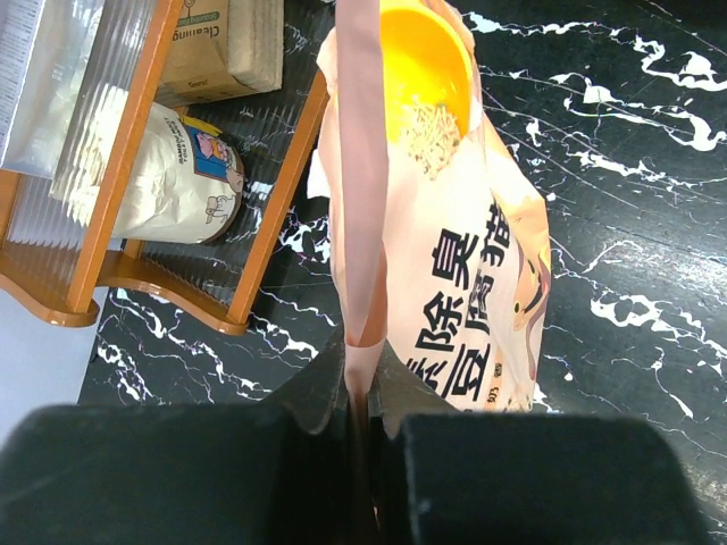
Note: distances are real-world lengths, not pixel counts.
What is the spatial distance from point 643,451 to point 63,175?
0.420 m

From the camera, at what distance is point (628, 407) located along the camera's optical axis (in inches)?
12.36

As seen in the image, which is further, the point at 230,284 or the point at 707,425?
the point at 230,284

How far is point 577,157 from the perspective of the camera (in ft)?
1.085

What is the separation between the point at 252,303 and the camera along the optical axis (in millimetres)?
434

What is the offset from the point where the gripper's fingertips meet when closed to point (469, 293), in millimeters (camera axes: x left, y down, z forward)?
(-45, -12, 33)

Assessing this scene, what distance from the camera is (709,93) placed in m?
0.298

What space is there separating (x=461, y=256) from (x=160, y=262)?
0.430 m

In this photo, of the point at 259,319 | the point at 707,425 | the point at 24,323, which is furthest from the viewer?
the point at 24,323

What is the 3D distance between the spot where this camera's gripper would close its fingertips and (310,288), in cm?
28.1

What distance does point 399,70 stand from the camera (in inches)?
6.53

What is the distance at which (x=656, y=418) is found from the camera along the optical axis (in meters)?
0.307

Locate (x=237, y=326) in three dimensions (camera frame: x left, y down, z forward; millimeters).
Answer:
(122, 48, 425)

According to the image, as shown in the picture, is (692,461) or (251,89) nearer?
(692,461)

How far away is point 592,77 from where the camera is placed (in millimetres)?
327

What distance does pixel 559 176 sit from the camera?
0.336m

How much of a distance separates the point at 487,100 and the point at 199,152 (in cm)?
24.5

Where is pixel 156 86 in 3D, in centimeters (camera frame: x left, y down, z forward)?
(14.5, -13.2, 30.4)

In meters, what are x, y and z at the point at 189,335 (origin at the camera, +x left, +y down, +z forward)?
(0.195, 0.065, 0.490)

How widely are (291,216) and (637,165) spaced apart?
0.968 ft

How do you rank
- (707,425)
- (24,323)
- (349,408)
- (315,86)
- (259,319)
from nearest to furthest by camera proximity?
(349,408) < (707,425) < (315,86) < (259,319) < (24,323)

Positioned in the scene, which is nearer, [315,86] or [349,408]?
[349,408]

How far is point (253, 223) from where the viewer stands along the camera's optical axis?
1.485ft

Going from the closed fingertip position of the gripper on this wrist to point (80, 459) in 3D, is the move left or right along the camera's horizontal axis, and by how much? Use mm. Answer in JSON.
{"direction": "left", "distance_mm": 18}

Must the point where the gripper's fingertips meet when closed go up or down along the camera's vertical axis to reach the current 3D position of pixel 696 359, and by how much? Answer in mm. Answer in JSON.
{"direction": "down", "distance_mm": 37}

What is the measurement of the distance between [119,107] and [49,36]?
59 millimetres

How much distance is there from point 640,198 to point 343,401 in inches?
12.46
